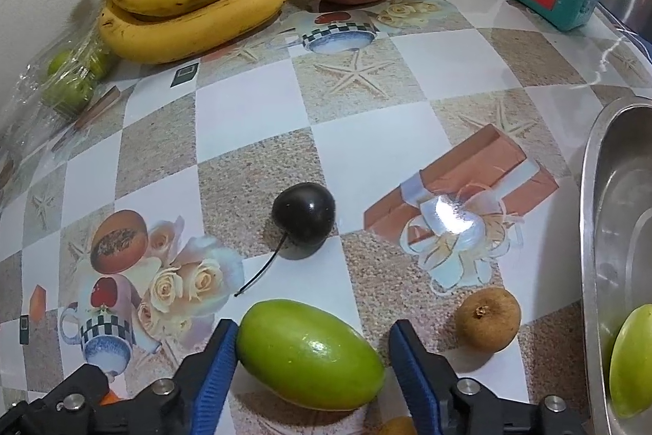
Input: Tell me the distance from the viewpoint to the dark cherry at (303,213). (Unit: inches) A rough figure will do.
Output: 5 in
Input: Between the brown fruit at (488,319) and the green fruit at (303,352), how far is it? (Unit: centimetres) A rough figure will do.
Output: 7 cm
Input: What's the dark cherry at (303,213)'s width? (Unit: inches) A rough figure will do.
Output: 1 in
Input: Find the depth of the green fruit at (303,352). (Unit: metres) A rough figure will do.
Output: 0.10 m
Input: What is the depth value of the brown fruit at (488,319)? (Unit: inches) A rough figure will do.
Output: 4 in
